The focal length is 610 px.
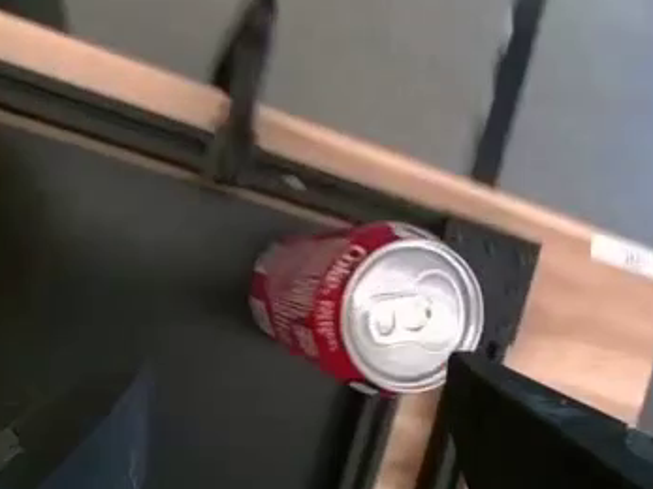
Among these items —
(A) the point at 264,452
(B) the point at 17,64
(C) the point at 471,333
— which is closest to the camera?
(C) the point at 471,333

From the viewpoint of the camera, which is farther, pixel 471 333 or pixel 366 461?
pixel 366 461

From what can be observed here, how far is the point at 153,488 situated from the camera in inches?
11.92

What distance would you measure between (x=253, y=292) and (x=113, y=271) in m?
0.07

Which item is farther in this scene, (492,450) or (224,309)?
(224,309)

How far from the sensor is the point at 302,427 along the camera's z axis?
331mm

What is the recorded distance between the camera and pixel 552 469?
7.7 cm

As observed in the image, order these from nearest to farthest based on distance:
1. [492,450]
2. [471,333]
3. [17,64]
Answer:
[492,450] → [471,333] → [17,64]

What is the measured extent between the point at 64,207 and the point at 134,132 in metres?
0.05

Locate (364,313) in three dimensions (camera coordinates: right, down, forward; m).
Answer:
(0.012, 0.024, 0.216)

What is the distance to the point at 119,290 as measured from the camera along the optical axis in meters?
0.30

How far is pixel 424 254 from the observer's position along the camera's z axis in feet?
0.74

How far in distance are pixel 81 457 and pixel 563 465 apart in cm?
5.7

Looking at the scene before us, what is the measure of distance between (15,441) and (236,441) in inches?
10.52

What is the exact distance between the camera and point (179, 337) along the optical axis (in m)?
0.31

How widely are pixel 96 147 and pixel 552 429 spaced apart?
0.27 meters

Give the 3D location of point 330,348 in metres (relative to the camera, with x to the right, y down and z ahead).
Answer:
(0.001, 0.038, 0.220)

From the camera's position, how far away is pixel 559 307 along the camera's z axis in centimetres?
39.3

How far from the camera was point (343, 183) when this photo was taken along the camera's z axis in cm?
32.1

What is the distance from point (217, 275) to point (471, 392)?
23.4cm

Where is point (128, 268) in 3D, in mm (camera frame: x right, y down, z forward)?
(-101, 12, 300)

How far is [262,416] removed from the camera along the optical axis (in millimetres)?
323

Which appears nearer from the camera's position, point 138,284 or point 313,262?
point 313,262
